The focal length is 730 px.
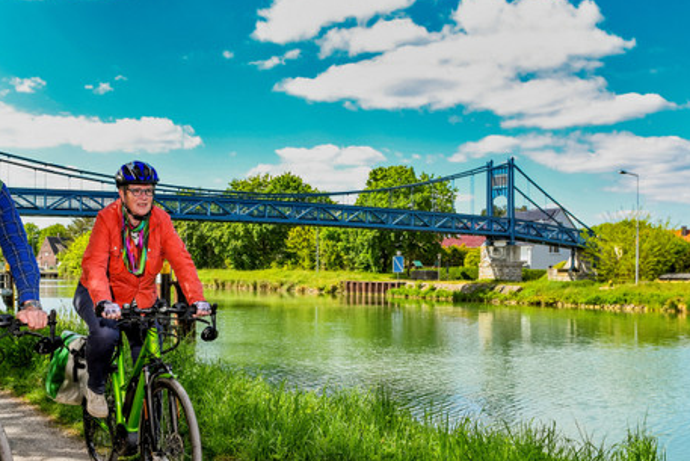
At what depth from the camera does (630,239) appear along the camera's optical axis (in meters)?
47.8

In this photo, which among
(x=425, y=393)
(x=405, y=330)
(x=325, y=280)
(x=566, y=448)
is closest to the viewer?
(x=566, y=448)

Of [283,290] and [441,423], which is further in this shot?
[283,290]

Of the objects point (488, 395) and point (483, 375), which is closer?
point (488, 395)

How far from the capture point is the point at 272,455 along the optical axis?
4.34 metres

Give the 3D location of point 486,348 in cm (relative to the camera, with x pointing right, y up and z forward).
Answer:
(362, -306, 1922)

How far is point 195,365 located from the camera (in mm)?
7553

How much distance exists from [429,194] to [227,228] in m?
22.3

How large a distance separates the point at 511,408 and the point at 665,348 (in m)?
10.4

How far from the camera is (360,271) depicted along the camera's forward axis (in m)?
62.1

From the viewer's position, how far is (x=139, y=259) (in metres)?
3.96

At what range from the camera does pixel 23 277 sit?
3175 mm

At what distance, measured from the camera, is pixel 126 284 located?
4.01 metres

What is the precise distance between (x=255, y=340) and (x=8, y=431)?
13.6 m

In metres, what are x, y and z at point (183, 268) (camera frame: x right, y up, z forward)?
(-0.89, -0.21, 3.93)

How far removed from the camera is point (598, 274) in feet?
168

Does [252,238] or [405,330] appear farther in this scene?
[252,238]

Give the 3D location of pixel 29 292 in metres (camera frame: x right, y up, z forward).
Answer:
(-1.42, -0.28, 3.13)

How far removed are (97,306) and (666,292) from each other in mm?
35986

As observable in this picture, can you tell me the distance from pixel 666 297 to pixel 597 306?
3.50 m

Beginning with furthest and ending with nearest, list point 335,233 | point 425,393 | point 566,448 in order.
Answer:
point 335,233 → point 425,393 → point 566,448

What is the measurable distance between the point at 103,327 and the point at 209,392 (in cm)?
227

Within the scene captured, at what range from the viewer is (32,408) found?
6.08m
